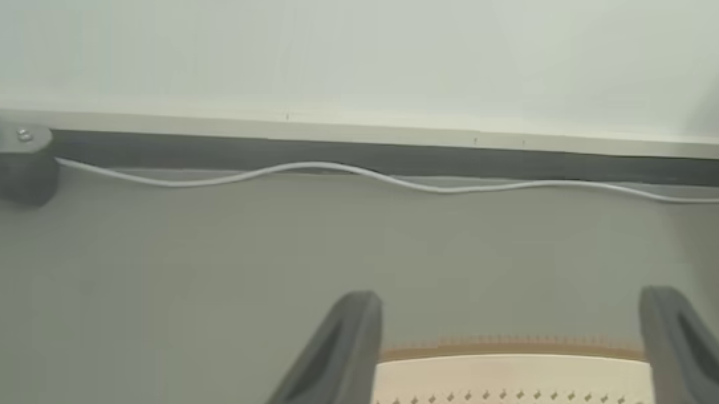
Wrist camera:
How far into the scene is the point at column 418, row 276, counting from the camera?
The point at column 418, row 276 sits about 69.5 cm away.
How far does the point at column 126, row 278 lie from the point of view of this shot?
Estimated at 69.9 cm.
Can you estimate how far the point at column 622, row 155 is from the point at column 418, row 276?
Estimated: 32.4 cm.
Would the point at column 691, row 32 be more than 90 cm from the camera in this shot? True or false?
false
dist the point at column 126, row 278 to the point at column 691, row 32?
It comes to 65.2 cm.
Distance of the point at column 622, row 155 from the lens?
Roughly 79.7 cm from the viewpoint.
Tell me how far it is between the point at column 285, row 0 and the point at column 705, row 130.
52.7 cm
What distance is the point at column 285, row 0 from the camera at?
69.8 cm.
